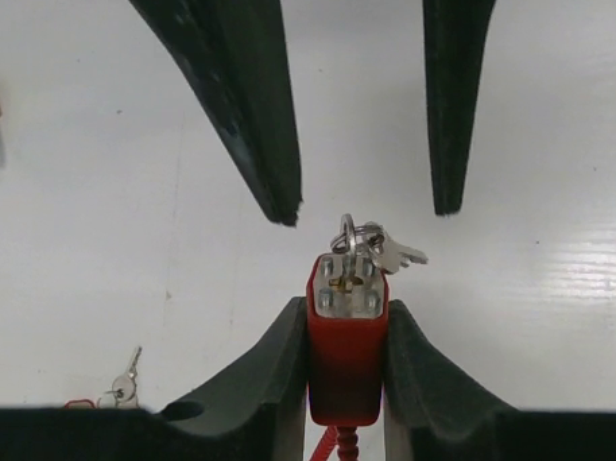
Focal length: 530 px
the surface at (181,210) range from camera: 314 mm
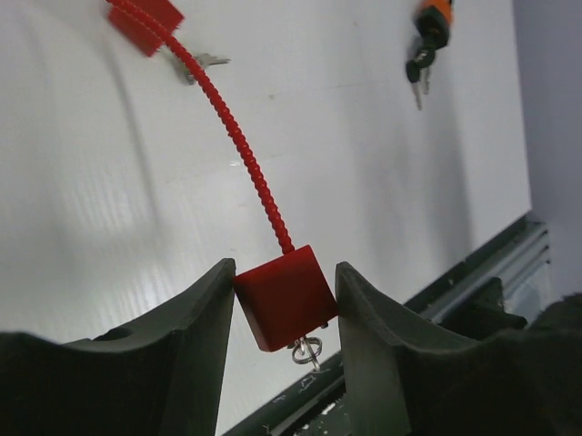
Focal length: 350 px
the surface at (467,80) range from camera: 461 mm
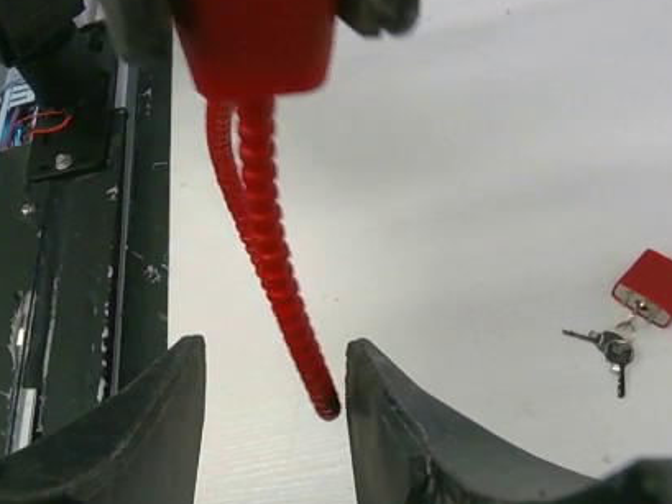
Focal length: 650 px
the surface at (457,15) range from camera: 546 mm
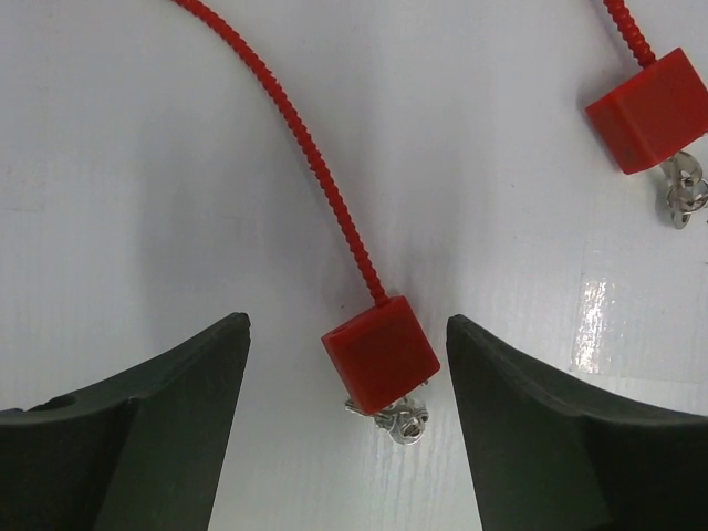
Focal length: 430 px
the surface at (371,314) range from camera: 151 mm
